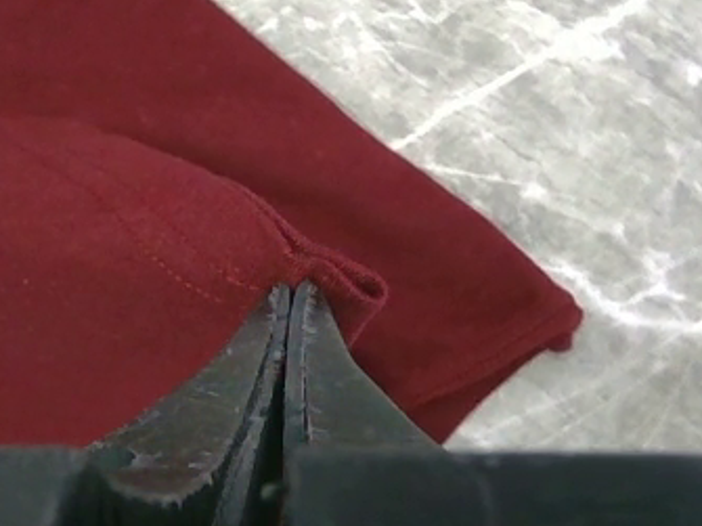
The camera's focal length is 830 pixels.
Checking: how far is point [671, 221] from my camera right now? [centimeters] That's 31.6cm.
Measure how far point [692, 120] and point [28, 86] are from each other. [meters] They're about 0.245m apart.
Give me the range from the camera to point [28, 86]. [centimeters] The depth is 27.4cm.
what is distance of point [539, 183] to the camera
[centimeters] Roughly 30.8cm.
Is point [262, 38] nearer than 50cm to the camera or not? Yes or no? yes
